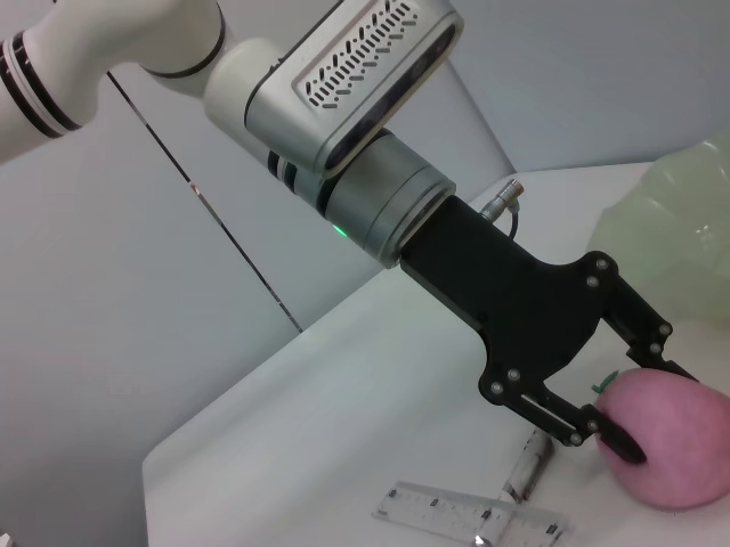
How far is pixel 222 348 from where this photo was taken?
2.766 ft

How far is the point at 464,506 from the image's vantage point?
0.41 m

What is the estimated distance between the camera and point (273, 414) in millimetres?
695

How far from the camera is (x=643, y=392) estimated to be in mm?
310

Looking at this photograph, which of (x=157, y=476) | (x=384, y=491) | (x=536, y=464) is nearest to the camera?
(x=536, y=464)

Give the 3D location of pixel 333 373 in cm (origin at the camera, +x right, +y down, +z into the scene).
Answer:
(-3.9, 9.9, 69.6)

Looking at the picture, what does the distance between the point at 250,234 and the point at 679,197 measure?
0.51m

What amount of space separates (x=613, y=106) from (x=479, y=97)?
224 mm

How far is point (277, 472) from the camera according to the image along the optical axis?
580mm

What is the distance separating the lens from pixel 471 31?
2.659ft

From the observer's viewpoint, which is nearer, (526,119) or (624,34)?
(624,34)

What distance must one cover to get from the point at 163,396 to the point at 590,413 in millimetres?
619

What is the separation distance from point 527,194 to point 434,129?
162 millimetres

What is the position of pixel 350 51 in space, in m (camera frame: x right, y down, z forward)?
(-0.009, -0.092, 0.286)

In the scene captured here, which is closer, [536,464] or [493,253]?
[493,253]

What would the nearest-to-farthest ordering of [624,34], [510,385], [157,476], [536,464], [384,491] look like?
1. [510,385]
2. [536,464]
3. [384,491]
4. [624,34]
5. [157,476]

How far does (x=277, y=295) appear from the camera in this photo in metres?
0.87

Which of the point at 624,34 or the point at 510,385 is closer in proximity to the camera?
the point at 510,385

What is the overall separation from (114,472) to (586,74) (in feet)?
2.22

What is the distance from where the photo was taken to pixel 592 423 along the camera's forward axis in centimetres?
31.2

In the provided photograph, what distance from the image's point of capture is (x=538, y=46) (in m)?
0.73

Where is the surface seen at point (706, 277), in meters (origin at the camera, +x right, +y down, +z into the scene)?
(0.180, 0.001, 0.375)

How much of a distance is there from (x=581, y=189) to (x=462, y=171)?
219 mm
